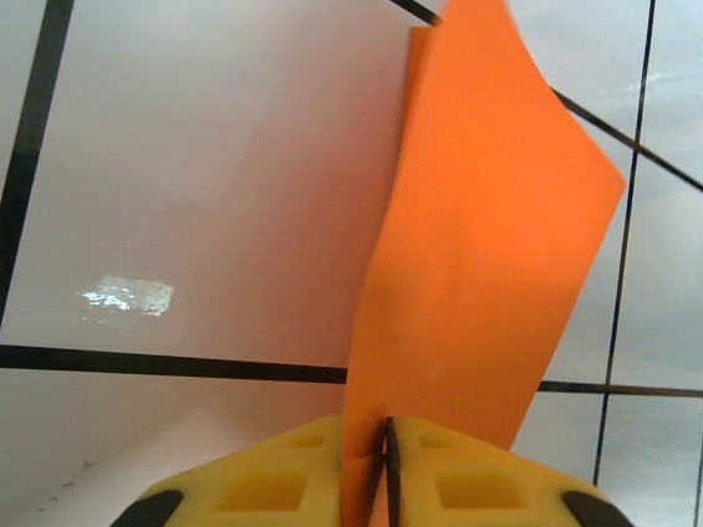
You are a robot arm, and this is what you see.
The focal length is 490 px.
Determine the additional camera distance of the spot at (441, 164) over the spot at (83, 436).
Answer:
0.047 m.
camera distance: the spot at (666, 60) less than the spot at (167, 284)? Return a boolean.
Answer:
False
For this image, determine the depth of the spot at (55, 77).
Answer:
The camera is 0.088 m from the spot at (55, 77).
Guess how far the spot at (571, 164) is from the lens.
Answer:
I'd say 0.175 m.
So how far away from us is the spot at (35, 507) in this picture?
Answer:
I'd say 0.089 m.
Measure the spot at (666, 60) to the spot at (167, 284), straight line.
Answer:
roughly 0.229 m
